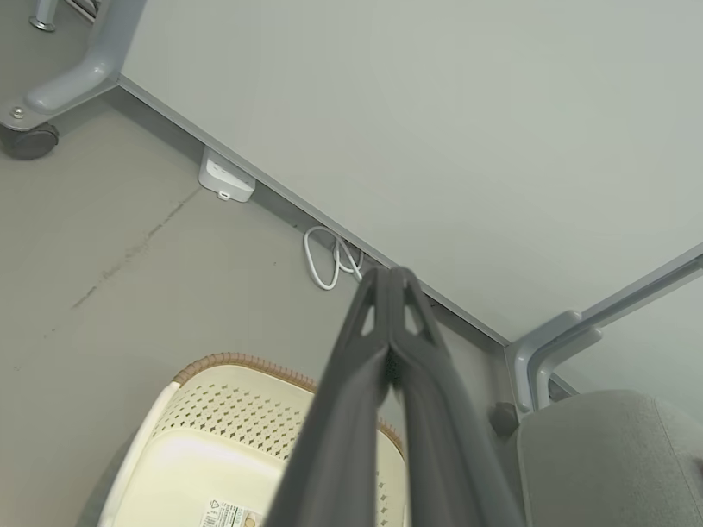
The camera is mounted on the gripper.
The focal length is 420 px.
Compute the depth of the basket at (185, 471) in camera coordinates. 19.3 inches
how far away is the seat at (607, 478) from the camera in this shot 20.8 inches
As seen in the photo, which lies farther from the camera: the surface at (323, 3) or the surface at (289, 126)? The surface at (289, 126)
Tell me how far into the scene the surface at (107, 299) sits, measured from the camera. 22.0 inches
